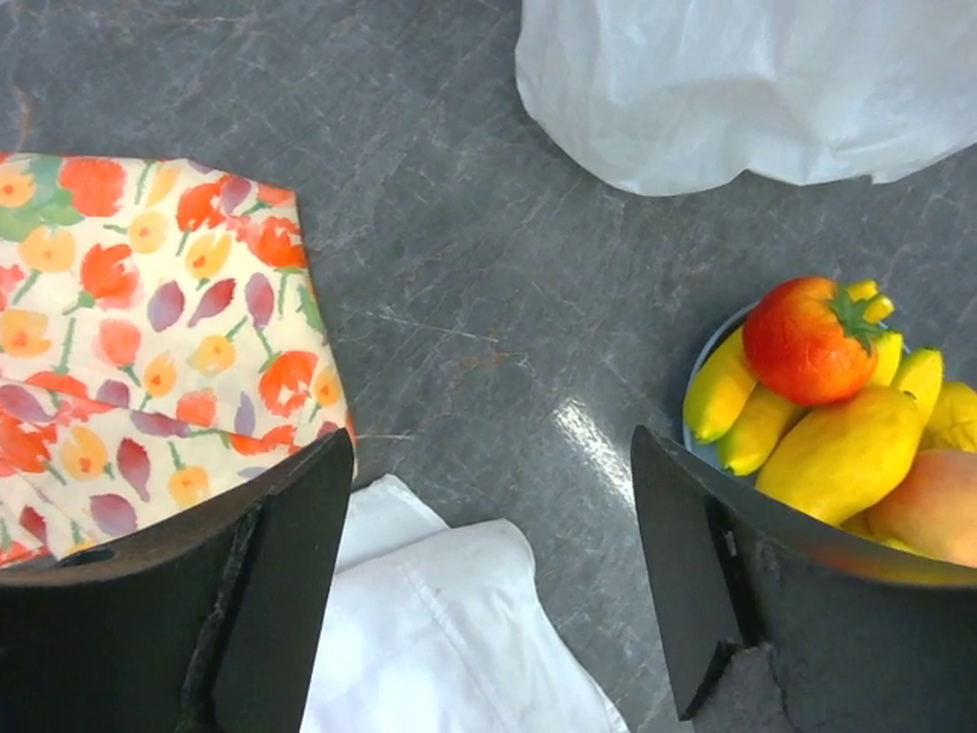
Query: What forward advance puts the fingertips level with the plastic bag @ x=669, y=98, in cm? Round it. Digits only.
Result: 23
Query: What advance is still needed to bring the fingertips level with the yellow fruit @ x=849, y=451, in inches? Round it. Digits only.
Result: 4
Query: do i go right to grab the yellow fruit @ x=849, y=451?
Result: yes
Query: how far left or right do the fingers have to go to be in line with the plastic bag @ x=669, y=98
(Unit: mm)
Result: 93 right
